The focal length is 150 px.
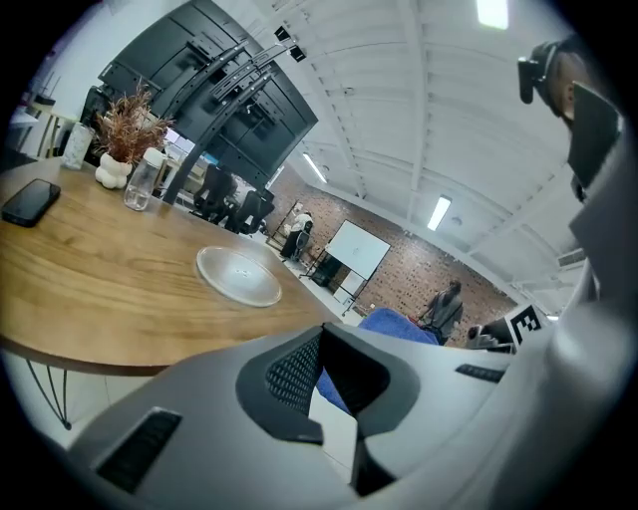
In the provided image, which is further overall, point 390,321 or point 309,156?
point 309,156

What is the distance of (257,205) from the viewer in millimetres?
2240

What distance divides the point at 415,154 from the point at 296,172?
3441mm

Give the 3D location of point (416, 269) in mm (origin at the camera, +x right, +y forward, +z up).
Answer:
(2277, 3232, -391)

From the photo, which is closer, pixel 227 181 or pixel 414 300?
pixel 227 181

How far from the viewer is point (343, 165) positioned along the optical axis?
3.340 meters

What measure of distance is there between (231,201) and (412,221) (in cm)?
400.3

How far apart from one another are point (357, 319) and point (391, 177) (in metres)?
3.068

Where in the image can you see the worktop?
(90,288)

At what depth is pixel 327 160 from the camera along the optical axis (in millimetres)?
3517

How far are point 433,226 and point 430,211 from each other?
466 mm

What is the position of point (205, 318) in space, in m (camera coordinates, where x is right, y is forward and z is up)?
(-0.180, 0.194, -0.103)

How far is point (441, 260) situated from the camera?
3.053m

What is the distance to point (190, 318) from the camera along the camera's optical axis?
0.568 feet

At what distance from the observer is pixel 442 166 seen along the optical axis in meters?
1.697

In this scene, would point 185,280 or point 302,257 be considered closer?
point 185,280

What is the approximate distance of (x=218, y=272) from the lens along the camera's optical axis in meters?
0.314

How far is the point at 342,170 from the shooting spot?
354.2cm
